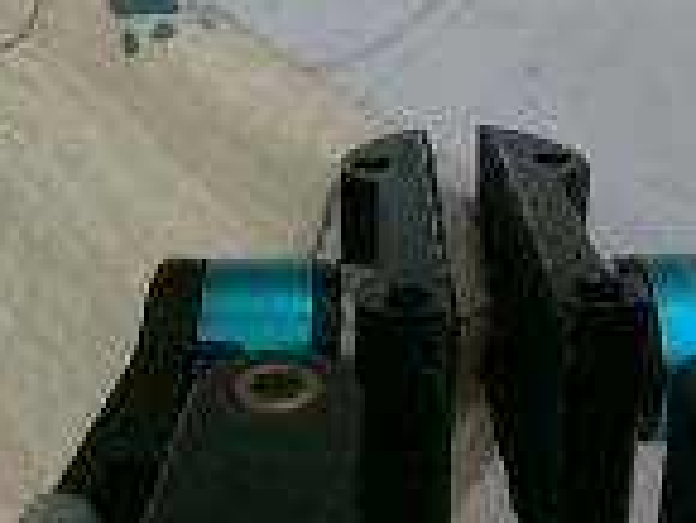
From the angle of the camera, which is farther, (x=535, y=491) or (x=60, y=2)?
(x=60, y=2)

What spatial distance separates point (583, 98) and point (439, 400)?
3.67 inches

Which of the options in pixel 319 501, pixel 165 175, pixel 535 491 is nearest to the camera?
pixel 319 501

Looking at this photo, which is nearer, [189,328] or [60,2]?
[189,328]

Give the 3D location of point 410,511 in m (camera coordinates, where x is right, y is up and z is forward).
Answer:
(0.005, -0.019, 0.081)

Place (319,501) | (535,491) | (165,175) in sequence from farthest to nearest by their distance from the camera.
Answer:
(165,175)
(535,491)
(319,501)

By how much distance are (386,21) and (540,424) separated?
0.352ft

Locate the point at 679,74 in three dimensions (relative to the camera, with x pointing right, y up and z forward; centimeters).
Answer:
(5.0, 2.8, 15.6)

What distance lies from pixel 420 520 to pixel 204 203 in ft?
0.30

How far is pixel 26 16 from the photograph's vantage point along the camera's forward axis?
7.22 inches

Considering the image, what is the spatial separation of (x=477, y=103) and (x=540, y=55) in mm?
13

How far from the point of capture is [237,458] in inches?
2.52

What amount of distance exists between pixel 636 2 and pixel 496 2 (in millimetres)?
22

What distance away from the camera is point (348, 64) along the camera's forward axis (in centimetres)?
17.4

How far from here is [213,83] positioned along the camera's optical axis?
0.534 feet

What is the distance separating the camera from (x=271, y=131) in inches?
6.13

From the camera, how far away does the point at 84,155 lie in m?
0.18

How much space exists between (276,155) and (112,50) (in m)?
0.04

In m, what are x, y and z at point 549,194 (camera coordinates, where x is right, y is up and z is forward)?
(0.018, 0.006, 0.092)

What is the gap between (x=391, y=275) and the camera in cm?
8.2

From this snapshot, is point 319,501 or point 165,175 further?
point 165,175

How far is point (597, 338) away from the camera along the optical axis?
77 millimetres

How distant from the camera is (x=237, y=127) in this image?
160 millimetres
